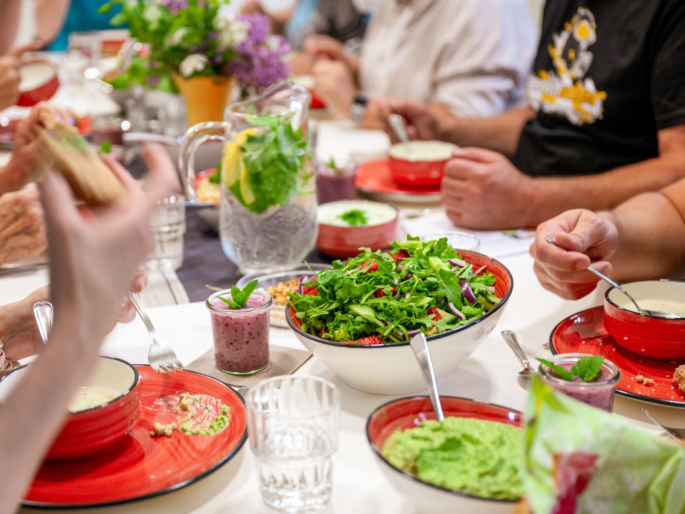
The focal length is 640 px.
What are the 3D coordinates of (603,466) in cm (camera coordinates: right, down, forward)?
(23, 19, 58)

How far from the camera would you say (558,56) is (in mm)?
1845

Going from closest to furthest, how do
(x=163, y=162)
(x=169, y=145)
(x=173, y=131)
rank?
(x=163, y=162)
(x=169, y=145)
(x=173, y=131)

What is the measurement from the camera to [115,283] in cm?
54

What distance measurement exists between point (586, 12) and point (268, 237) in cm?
112

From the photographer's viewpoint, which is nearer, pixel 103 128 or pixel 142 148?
pixel 142 148

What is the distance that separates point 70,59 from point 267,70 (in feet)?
4.50

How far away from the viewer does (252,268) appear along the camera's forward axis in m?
1.35

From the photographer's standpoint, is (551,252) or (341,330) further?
(551,252)

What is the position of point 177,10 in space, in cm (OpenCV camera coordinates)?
(-55, -82, 214)

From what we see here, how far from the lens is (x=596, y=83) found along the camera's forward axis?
1.71 meters

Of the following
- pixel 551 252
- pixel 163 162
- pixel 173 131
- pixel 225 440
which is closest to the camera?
pixel 163 162

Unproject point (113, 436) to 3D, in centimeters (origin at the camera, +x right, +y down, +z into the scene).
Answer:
(-27, 21, 75)

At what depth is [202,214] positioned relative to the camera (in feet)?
5.30

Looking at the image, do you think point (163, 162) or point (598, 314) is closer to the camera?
point (163, 162)

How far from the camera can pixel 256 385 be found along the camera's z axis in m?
0.75

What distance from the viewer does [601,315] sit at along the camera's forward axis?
109 cm

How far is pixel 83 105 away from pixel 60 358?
2823mm

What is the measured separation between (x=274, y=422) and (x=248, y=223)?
65 cm

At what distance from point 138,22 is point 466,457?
1977mm

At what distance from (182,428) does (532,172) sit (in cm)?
155

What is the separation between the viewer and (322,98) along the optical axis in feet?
9.13

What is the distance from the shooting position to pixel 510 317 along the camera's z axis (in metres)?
1.18
